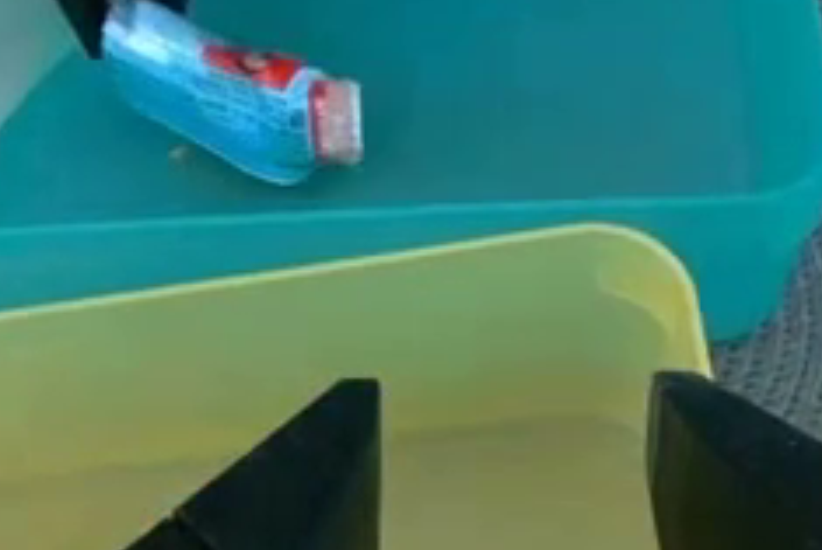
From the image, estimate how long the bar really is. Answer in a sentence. Physically, the bar is about 8.0 centimeters in length.
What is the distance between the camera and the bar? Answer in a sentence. The image puts the bar at a depth of 30.9 centimeters.
